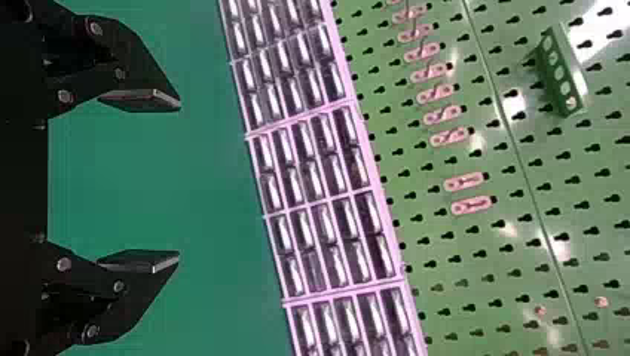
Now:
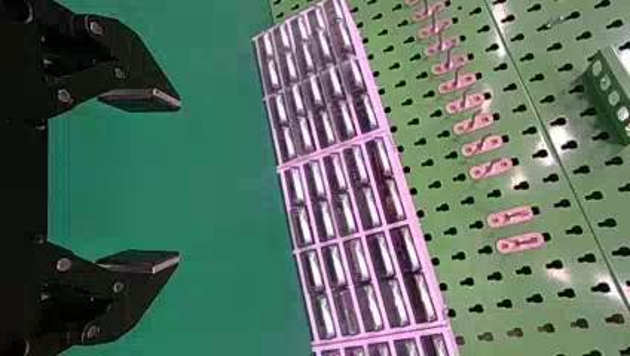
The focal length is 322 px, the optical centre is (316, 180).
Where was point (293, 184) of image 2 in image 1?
[262, 152]
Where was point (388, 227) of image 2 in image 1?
[353, 193]
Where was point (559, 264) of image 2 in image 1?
[502, 224]
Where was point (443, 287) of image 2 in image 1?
[402, 246]
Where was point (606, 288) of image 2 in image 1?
[538, 243]
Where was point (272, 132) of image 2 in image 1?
[240, 99]
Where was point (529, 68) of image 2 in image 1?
[489, 40]
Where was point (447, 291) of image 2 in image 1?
[406, 249]
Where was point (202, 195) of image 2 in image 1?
[171, 164]
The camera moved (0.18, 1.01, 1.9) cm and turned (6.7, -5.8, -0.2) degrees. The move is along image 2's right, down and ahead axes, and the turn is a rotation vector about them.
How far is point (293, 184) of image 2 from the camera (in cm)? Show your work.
Same point in image 1: (262, 152)
Lens distortion: small
With the camera's turn undone = (262, 152) rotated by (-6.7, 5.8, 0.2) degrees = (295, 190)
Shift in y = 190 - 184 = 6 px, too small to triangulate
Estimated depth ~ 61.9 cm
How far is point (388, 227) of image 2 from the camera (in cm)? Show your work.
Same point in image 1: (353, 193)
Lens distortion: small
With the camera's turn undone = (353, 193) rotated by (-6.7, 5.8, 0.2) degrees = (387, 232)
Shift in y = 232 - 227 = 5 px, too small to triangulate
Estimated depth ~ 53.9 cm
